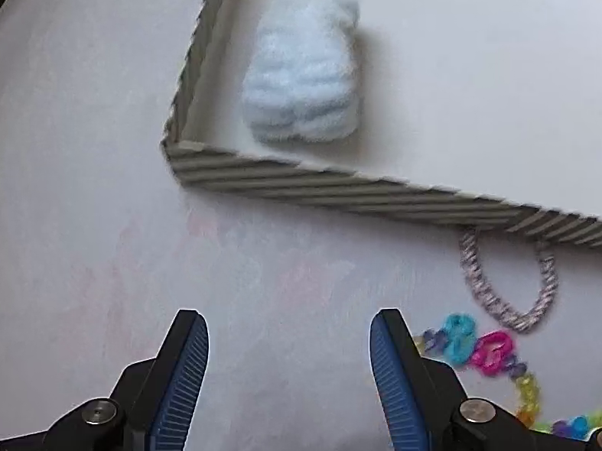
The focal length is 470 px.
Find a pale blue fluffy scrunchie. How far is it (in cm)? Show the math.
Pixel: (302, 78)
Endpoints: (248, 64), (359, 64)
Size in the image = 359 - 248 = 111 px
Real size ~ 4.9 cm
Distance = focal length * real size / size in the image = 470 * 4.9 / 111 = 20.7 cm
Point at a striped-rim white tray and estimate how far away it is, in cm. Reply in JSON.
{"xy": [366, 206], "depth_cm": 19.8}
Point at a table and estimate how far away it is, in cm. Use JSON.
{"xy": [22, 223], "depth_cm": 18.4}
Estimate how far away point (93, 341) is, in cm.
17.1
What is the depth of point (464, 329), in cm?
18.9
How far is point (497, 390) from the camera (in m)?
0.182
